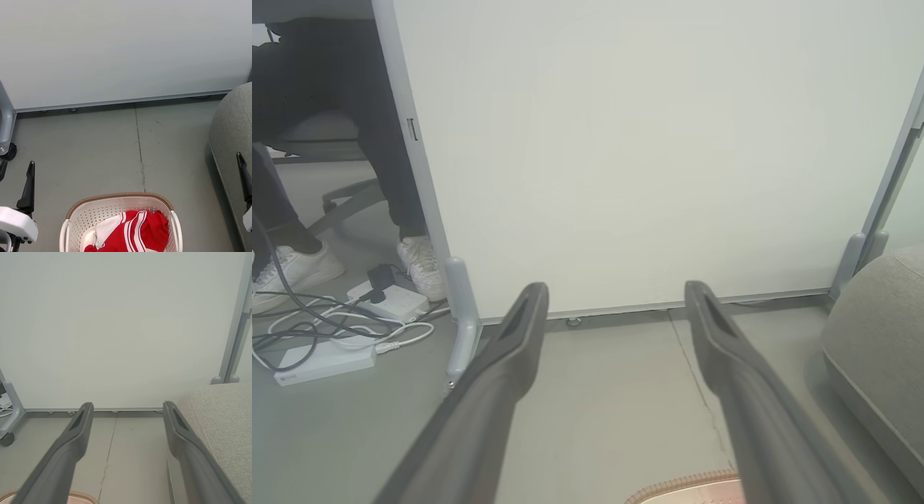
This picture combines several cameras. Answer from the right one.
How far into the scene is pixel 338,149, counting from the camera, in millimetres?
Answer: 995 millimetres.
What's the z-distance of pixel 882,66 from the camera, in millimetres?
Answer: 605 millimetres.
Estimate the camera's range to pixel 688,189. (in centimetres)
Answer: 69.6 centimetres.
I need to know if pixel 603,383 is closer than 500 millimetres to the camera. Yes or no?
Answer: No.
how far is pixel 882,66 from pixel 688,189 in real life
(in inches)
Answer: 17.5 inches.
